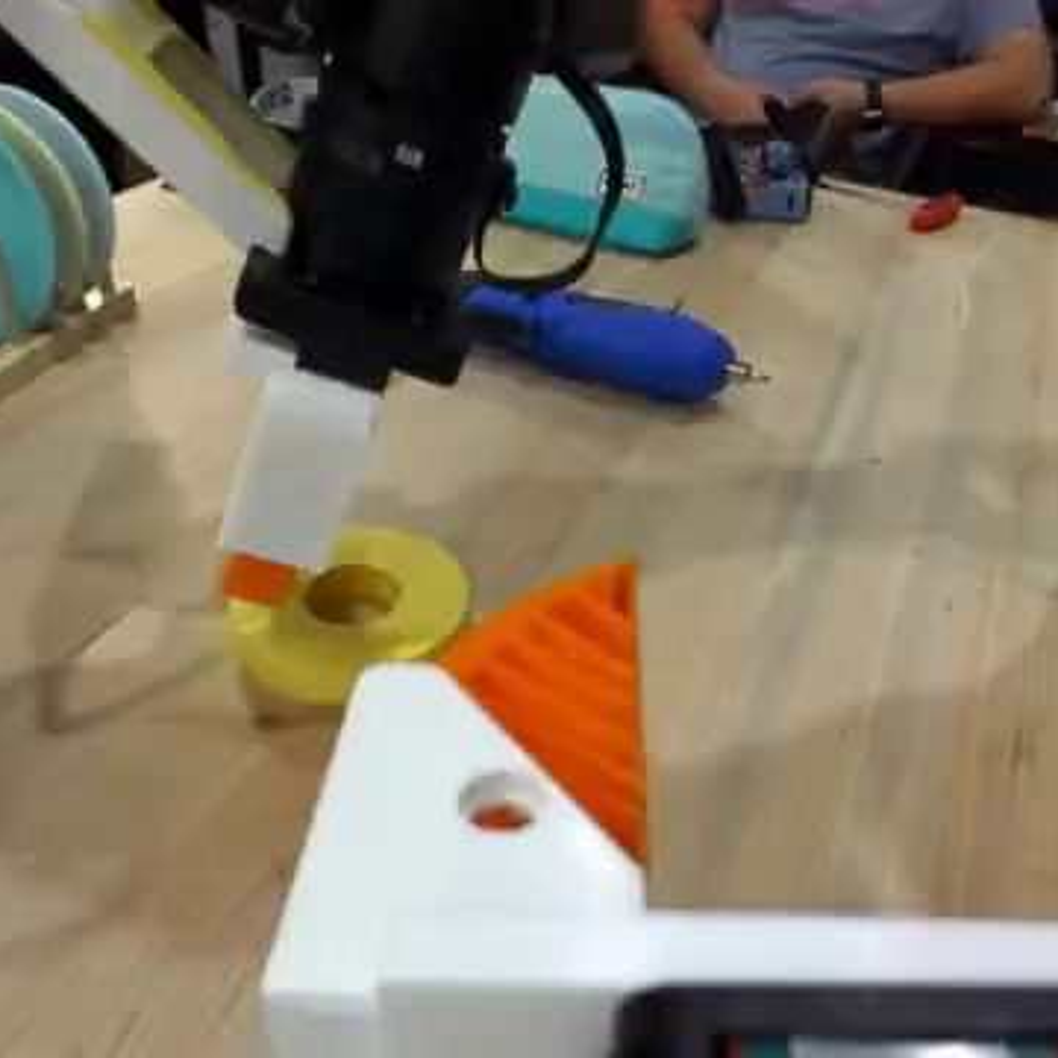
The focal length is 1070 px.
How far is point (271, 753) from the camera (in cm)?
36.5
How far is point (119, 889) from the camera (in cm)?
31.8
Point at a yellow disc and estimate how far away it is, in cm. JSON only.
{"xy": [368, 612], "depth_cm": 42.6}
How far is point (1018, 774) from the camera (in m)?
0.388
